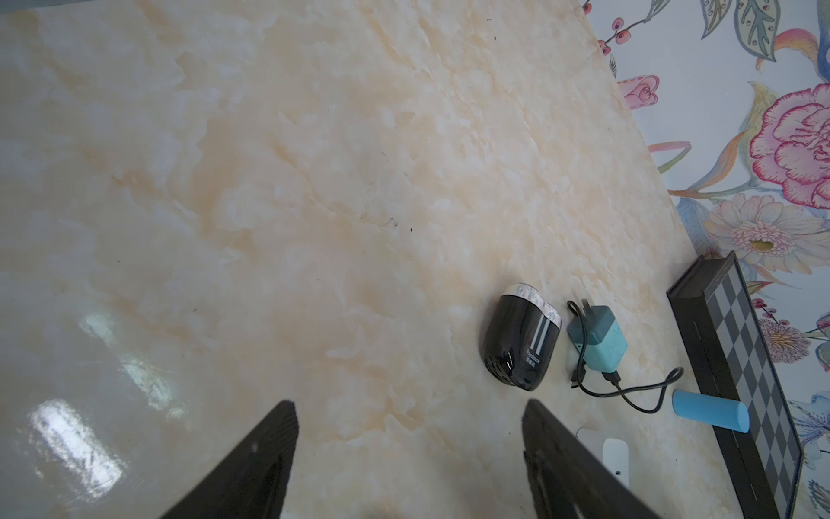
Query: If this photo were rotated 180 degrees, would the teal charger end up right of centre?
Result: No.
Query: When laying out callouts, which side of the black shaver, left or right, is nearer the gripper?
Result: Left.
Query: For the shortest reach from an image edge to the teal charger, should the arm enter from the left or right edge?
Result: Right.
